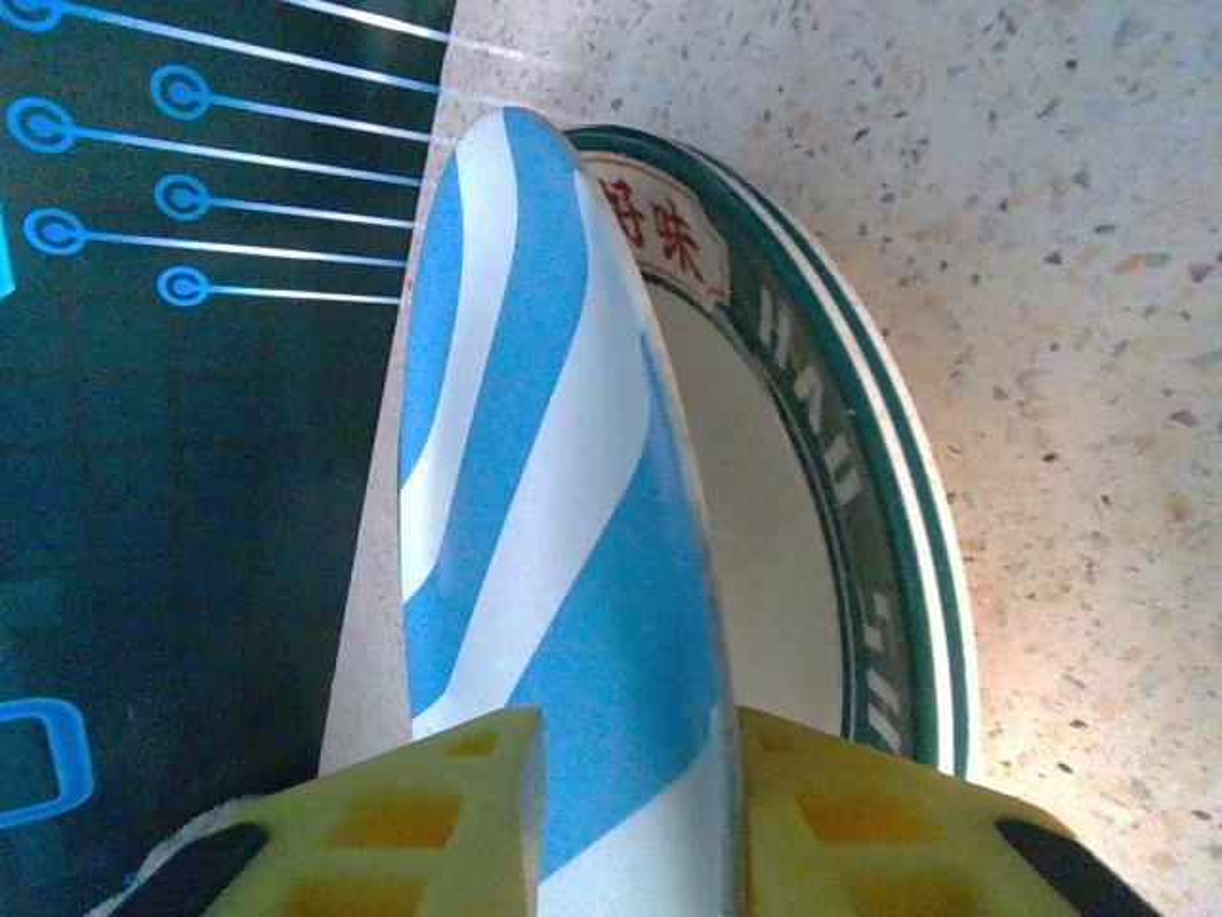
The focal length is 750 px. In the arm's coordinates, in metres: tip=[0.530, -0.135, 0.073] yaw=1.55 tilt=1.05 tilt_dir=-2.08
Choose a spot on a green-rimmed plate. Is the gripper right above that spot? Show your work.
Green-rimmed plate: at (850, 554)
Where the gripper would land: (839, 685)
Gap right in the image ≈ 0.007 m
Gap up in the image ≈ 0.022 m
Image right, in the arm's axes = (cos(yaw), sin(yaw)) = (cos(1.55), sin(1.55)) = (0.021, 1.000)
Image up, in the arm's axes = (-sin(yaw), cos(yaw)) = (-1.000, 0.021)
Move = gap right × image right + gap up × image up = 0.007 × (0.021, 1.000) + 0.022 × (-1.000, 0.021) = (-0.022, 0.007) m
Target = tip + move = (0.530, -0.135) + (-0.022, 0.007) = (0.508, -0.128) m
Distance to move = √((-0.022)² + 0.007²) = 0.023 m
Lined up (within 0.02 m)? 0.023 ≥ 0.02, so no
